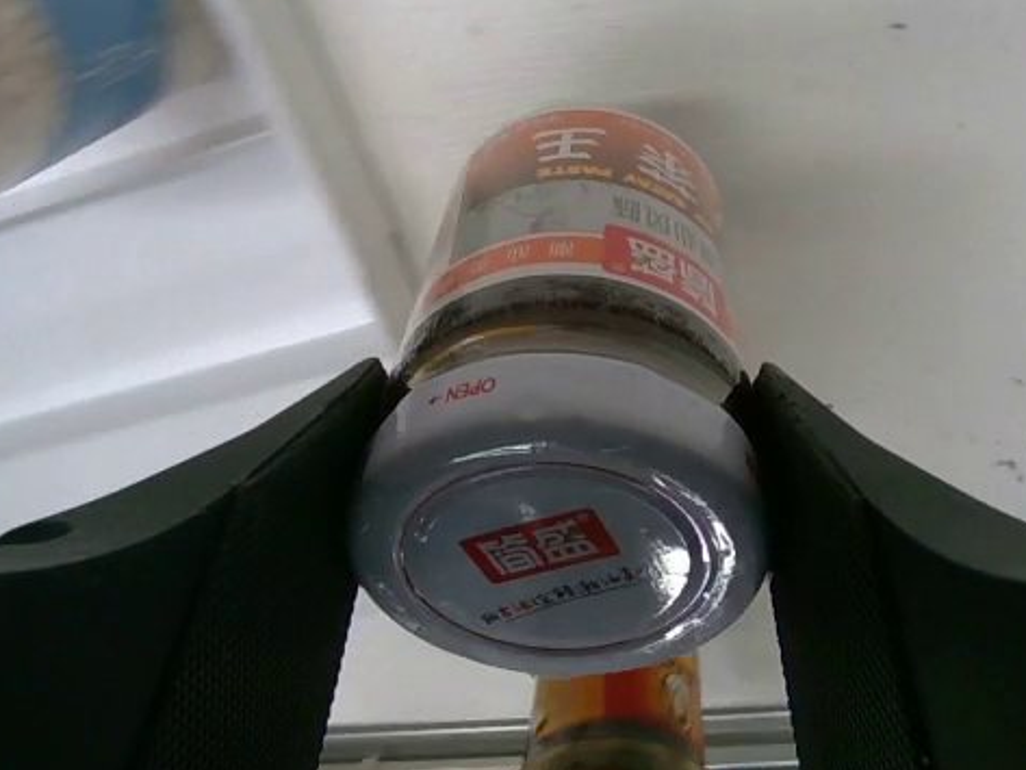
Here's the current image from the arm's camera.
I'm curious how long the silver-lidded jar located at (x=554, y=523) is.
Options: 7.7 inches | 4.1 inches | 14.3 inches | 26.5 inches

4.1 inches

Give me the width of the silver-lidded jar located at (x=554, y=523), please.
Options: 1.0 inches | 3.9 inches | 7.5 inches | 2.0 inches

2.0 inches

Please report the distance between the lens and the silver-lidded jar located at (x=554, y=523).
Options: 8.8 inches | 4.5 inches

4.5 inches

